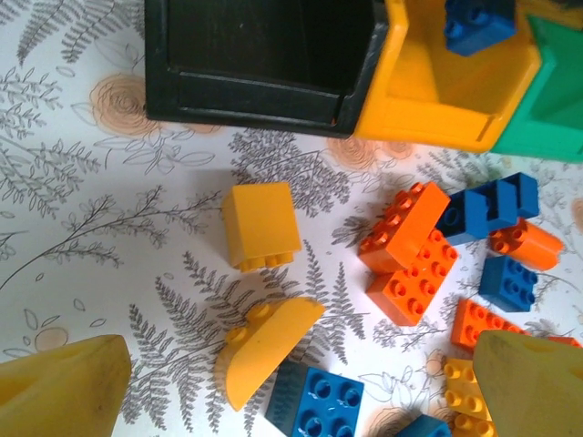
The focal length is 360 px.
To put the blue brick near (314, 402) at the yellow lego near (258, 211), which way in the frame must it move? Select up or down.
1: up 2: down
1

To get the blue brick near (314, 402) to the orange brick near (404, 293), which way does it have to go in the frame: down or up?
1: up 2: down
1

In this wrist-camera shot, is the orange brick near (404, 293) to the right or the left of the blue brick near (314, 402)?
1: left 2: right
2

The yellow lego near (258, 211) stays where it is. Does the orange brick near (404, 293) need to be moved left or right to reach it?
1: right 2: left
2

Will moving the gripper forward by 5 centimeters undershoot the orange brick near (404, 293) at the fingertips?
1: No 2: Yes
2

